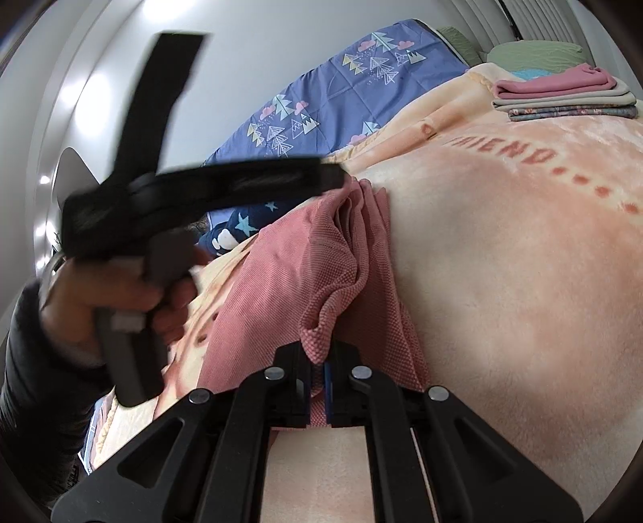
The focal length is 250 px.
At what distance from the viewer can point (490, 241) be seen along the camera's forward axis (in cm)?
12.4

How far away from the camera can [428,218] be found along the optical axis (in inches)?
7.09

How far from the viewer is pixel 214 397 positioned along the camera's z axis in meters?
0.070

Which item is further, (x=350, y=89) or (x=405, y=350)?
(x=350, y=89)

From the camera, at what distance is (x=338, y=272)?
0.484ft

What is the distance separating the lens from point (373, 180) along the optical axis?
12.28 inches

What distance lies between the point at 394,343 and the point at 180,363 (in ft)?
1.033

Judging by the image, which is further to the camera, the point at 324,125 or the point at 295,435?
the point at 324,125

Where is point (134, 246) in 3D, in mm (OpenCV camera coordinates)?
(-73, -6, 79)

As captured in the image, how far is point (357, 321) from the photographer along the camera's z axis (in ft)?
0.465

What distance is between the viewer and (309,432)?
0.123 m

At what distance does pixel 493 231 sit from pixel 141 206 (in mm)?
184

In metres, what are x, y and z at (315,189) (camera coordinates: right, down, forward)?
(-0.001, -0.031, 0.106)

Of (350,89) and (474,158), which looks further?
(350,89)

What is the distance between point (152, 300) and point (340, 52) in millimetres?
1266

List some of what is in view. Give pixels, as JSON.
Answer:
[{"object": "garment", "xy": [305, 274]}]

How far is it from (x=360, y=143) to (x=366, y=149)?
115mm

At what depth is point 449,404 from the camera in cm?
6.1
